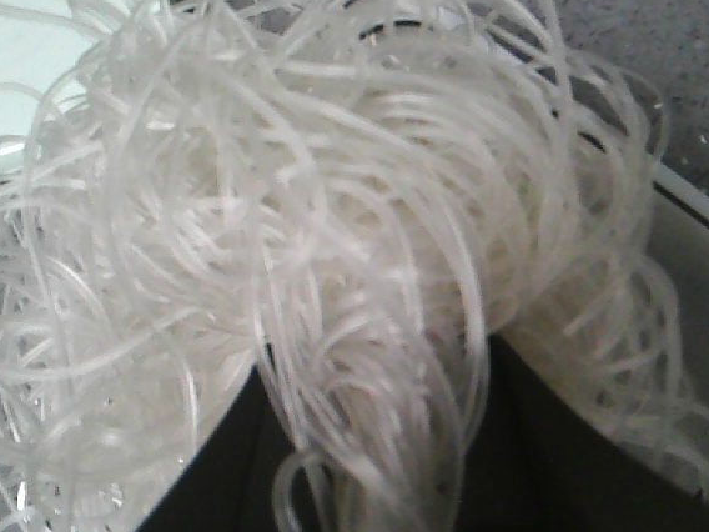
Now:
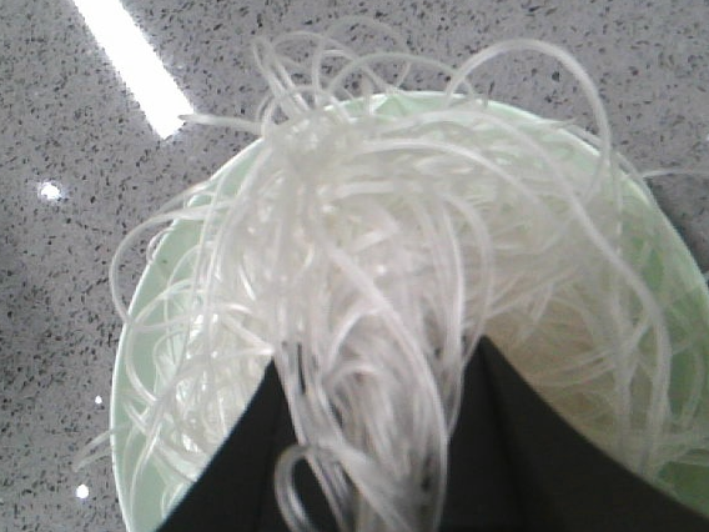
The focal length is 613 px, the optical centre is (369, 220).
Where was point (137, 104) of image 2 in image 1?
out of view
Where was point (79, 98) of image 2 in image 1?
out of view
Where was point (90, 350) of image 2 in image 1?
out of view
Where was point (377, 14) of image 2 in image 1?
out of view
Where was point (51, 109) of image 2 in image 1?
out of view
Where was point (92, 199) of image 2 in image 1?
out of view
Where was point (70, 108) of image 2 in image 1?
out of view
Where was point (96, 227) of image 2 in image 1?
out of view
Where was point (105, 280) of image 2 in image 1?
out of view
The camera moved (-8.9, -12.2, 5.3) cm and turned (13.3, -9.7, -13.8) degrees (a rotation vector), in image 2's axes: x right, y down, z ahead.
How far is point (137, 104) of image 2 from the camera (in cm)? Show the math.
Match in image 1: out of view, so can't triangulate
Depth ≈ 25.9 cm
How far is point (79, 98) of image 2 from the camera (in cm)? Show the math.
Match in image 1: out of view, so can't triangulate
Depth ≈ 26.9 cm
